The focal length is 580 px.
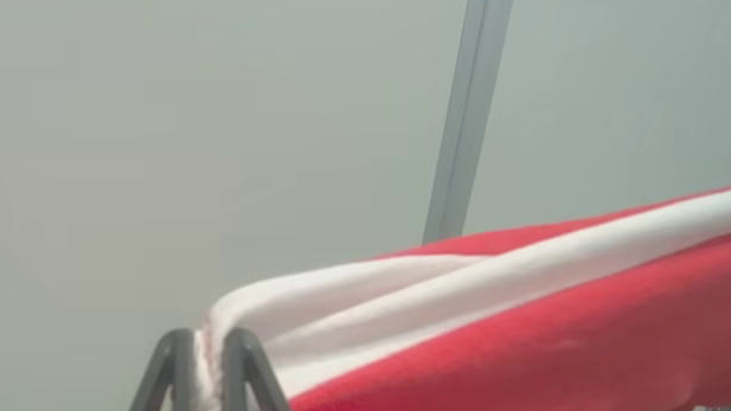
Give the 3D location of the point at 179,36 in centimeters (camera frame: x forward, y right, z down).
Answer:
(39.1, -12.3, -11.3)

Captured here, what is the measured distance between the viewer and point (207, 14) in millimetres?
401

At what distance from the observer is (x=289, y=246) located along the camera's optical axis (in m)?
0.486

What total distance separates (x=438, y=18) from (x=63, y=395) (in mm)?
431

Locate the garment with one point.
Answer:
(527,374)

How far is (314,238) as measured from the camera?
49.8cm

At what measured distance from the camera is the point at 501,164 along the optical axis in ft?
2.074

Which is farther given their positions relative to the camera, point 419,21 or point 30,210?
point 419,21

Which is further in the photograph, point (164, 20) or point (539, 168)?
point (539, 168)

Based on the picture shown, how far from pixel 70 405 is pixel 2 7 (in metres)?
0.294

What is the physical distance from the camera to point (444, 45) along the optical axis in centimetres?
54.0

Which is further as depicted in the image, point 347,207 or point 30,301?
point 347,207

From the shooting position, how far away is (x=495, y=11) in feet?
1.889

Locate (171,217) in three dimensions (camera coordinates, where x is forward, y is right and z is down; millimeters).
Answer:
(420, -142, 7)

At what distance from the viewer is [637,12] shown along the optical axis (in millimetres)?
692

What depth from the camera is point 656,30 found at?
0.722 metres

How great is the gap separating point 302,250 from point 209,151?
12.2 cm

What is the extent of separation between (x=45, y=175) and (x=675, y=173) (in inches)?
28.57
